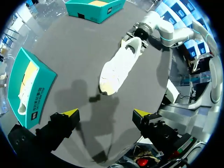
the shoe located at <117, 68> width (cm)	9
